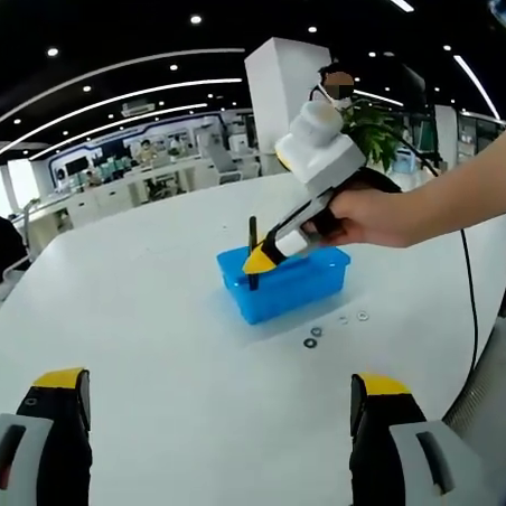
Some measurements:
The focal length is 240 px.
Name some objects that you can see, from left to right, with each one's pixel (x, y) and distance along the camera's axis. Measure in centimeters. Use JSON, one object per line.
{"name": "computer monitor", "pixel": [80, 165], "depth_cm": 416.9}
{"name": "white desk", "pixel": [94, 204], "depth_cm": 230.6}
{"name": "computer monitor", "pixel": [113, 149], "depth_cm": 465.0}
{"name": "blue plastic bin", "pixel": [297, 282], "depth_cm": 28.4}
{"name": "green potted plant", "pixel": [372, 132], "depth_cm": 52.6}

